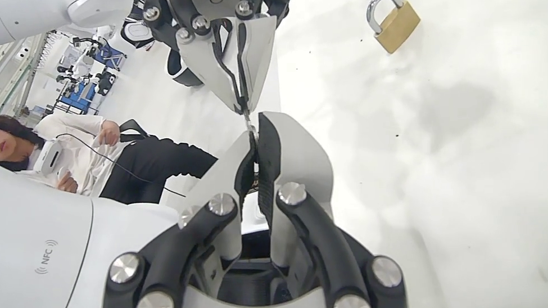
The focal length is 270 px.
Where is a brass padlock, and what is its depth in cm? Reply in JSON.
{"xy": [395, 29], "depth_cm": 26.9}
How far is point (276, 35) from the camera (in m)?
0.502
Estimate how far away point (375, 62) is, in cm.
30.0
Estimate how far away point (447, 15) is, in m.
0.251
